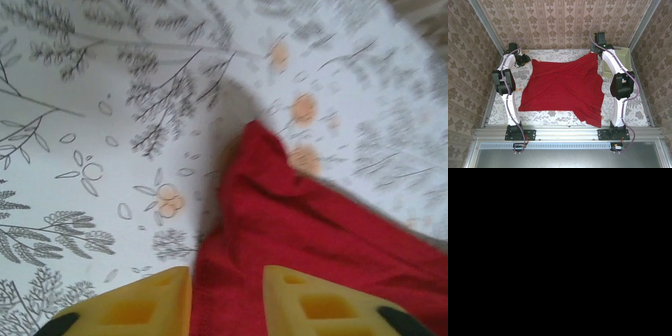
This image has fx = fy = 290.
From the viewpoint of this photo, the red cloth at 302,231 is 7 in away.
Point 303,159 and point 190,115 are 3 in apart.
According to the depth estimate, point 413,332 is 2 in from the camera.
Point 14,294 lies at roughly 5 in from the camera.
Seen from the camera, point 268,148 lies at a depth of 6 in.
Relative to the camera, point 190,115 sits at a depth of 6 in.
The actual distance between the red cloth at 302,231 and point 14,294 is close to 6 in.
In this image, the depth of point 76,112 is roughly 5 in.
